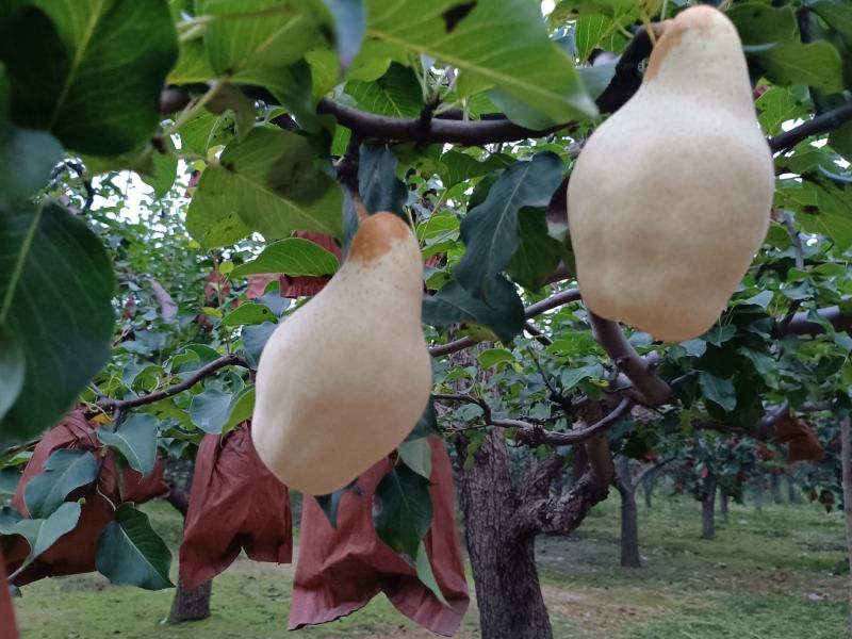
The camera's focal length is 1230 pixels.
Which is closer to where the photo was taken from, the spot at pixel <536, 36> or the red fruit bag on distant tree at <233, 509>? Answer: the spot at pixel <536, 36>
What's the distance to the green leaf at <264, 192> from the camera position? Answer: approximately 659 mm
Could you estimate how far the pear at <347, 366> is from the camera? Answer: approximately 593 mm
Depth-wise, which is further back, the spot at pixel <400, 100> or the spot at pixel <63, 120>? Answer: the spot at pixel <400, 100>
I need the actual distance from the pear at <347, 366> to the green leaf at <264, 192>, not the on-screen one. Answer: approximately 123 mm
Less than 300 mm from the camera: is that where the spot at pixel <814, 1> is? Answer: no
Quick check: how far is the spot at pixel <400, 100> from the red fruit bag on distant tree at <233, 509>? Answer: approximately 518 mm
